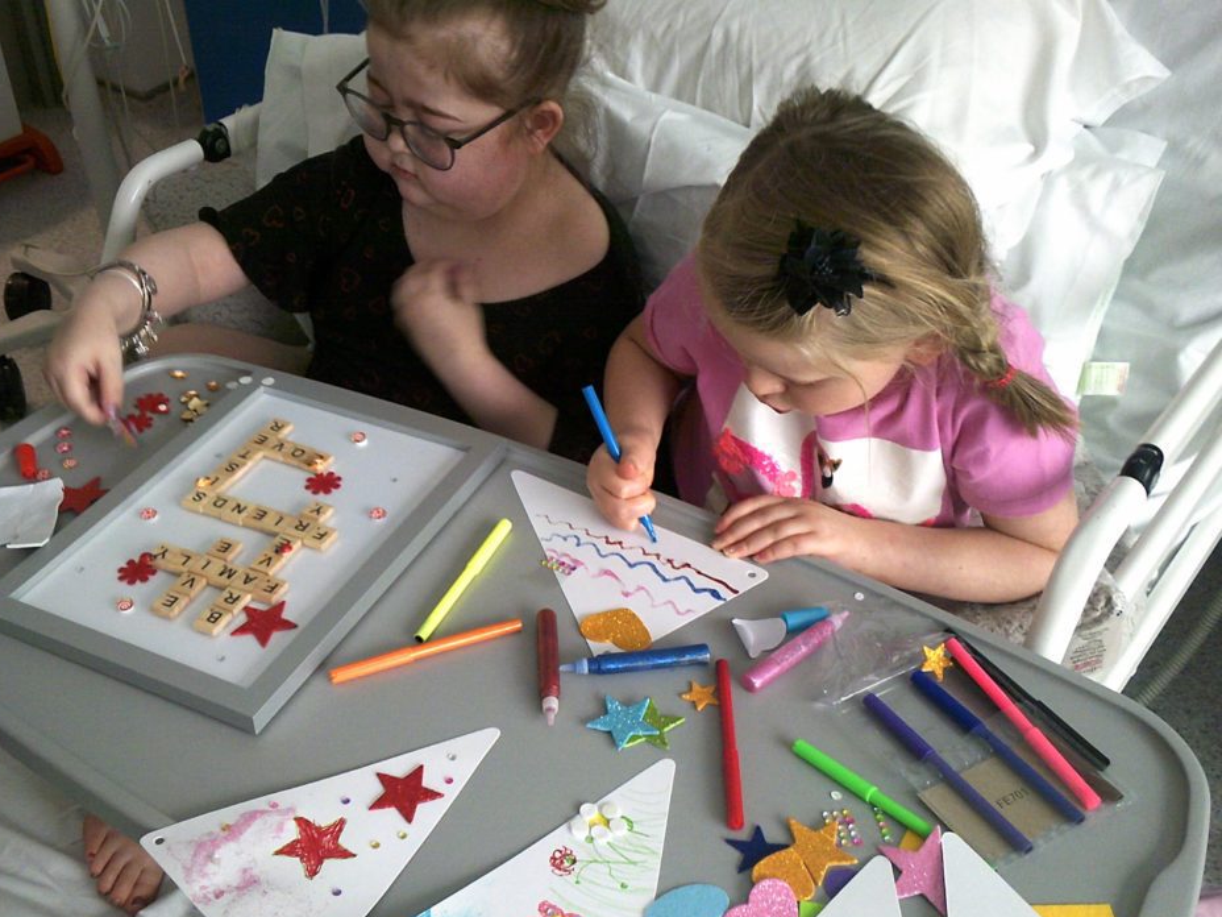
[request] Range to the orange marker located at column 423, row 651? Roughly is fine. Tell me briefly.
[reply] Depth: 110 centimetres.
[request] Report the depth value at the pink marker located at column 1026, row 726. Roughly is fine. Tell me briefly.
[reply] Looks like 105 centimetres.
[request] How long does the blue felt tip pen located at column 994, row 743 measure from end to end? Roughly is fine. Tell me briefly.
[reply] 14 centimetres end to end.
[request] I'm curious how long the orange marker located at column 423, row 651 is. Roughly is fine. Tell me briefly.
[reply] Best guess, 13 centimetres.
